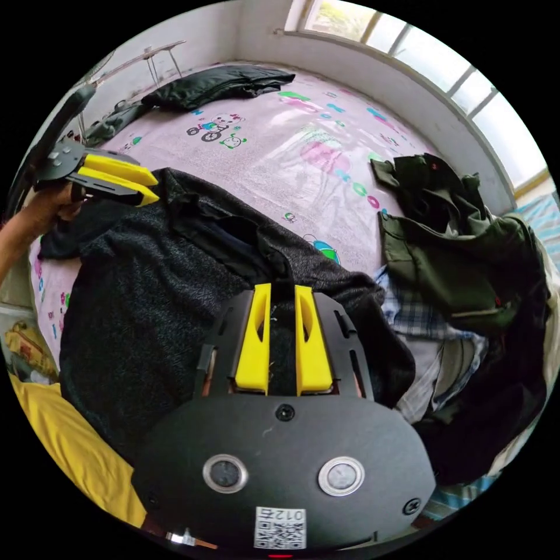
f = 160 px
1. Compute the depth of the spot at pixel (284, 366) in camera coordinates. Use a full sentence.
The camera's distance to the spot at pixel (284, 366) comes out to 9.8 inches.
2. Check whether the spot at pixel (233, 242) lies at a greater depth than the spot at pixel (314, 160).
no
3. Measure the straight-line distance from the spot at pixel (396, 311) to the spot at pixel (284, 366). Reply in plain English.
Straight-line distance, the spot at pixel (396, 311) to the spot at pixel (284, 366): 9.7 inches.
